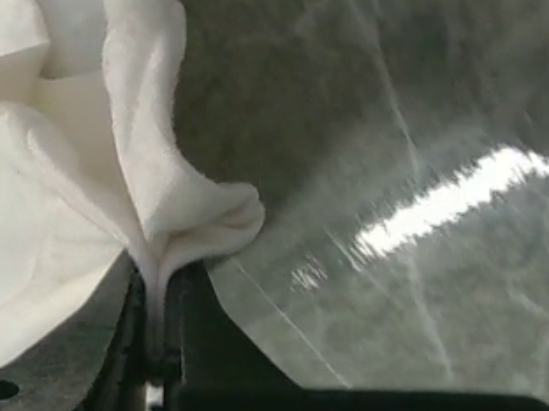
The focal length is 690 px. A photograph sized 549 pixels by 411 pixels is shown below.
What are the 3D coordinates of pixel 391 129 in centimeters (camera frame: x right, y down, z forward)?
(2.7, -1.8, 16.5)

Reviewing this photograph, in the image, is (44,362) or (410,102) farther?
(410,102)

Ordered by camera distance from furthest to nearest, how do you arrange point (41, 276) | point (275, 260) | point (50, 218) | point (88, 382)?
point (41, 276), point (50, 218), point (275, 260), point (88, 382)

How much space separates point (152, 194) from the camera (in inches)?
5.45

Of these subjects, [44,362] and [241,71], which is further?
[241,71]

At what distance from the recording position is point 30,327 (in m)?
0.285

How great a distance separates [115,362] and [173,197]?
0.189 ft

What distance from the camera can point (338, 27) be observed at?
0.520ft

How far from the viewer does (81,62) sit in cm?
20.2

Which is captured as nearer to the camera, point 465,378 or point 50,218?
point 465,378

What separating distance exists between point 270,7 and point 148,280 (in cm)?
7.9

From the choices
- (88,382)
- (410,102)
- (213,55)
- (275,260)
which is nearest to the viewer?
(88,382)

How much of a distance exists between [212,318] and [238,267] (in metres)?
0.115

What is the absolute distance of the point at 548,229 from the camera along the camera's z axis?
0.157m

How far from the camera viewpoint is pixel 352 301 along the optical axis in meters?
0.198

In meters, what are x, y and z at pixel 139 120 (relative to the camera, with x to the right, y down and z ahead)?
(-0.028, -0.018, 0.142)

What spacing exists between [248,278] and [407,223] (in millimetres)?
59

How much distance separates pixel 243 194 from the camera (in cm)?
14.8

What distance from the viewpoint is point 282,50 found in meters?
0.169

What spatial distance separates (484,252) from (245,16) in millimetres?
80

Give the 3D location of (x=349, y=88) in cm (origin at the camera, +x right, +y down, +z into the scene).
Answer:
(1.7, -2.8, 16.5)

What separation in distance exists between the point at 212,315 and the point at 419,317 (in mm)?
98

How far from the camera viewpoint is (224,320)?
100 millimetres
